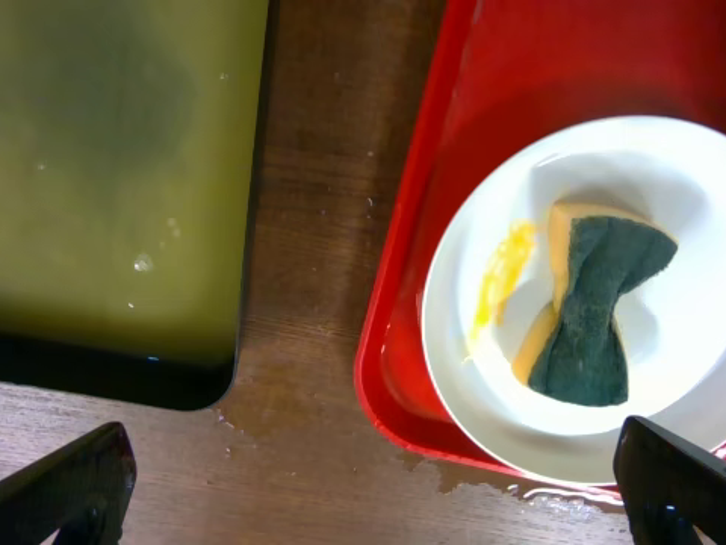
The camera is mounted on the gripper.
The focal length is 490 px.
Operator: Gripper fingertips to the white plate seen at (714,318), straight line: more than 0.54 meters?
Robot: no
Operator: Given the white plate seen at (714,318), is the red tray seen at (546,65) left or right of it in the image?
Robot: left
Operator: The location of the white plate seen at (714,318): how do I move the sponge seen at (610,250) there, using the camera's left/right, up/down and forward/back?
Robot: right 0.075 meters / down 0.034 meters / forward 0.040 meters
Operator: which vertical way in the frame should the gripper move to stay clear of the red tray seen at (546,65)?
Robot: down
